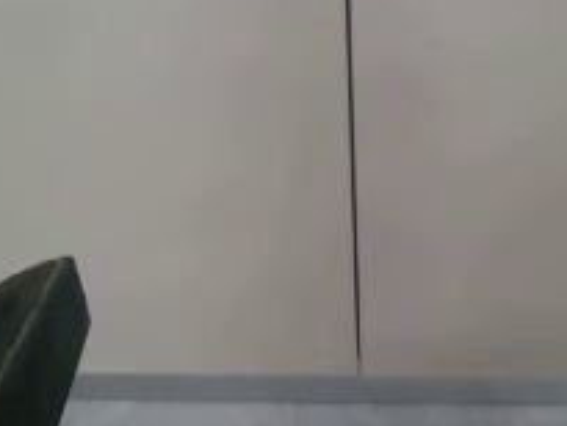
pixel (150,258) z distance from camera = 0.74 meters
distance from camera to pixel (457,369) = 0.80 meters
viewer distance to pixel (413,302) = 0.75 meters
